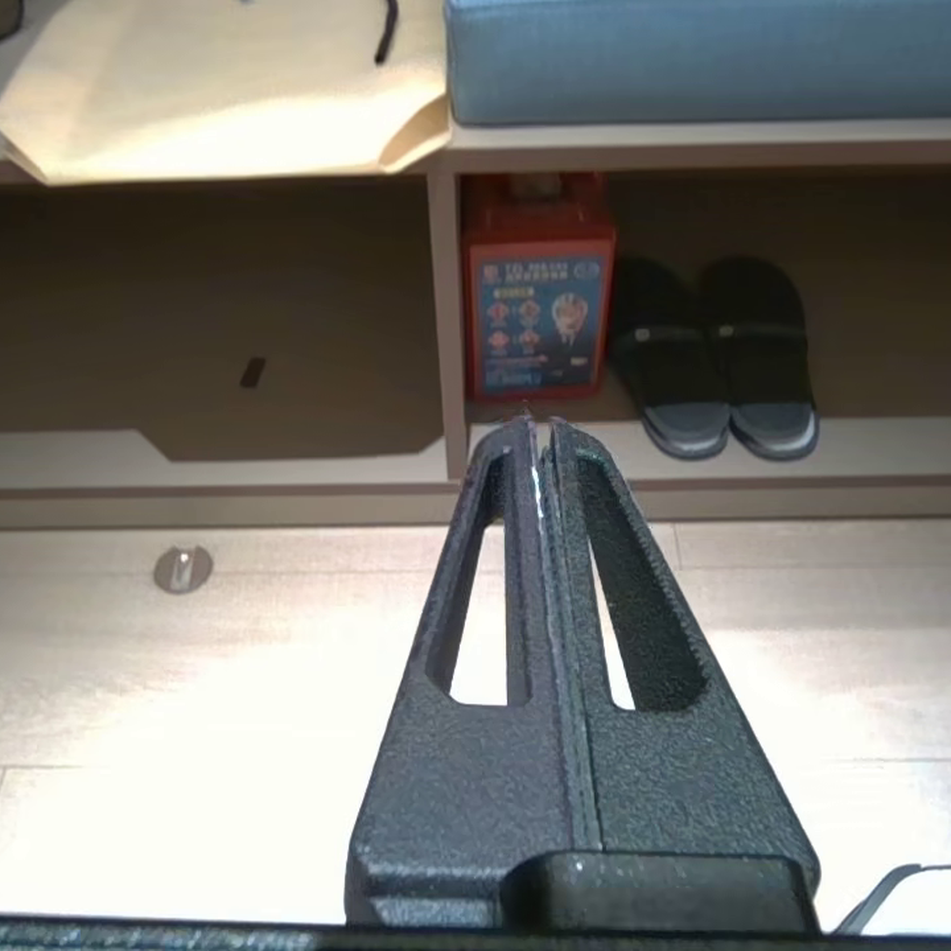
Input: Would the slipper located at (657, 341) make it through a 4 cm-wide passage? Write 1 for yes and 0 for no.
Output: 0
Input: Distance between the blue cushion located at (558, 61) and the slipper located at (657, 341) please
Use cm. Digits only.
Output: 39.9
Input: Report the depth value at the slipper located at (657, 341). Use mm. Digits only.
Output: 892
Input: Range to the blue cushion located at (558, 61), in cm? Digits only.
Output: 53.7
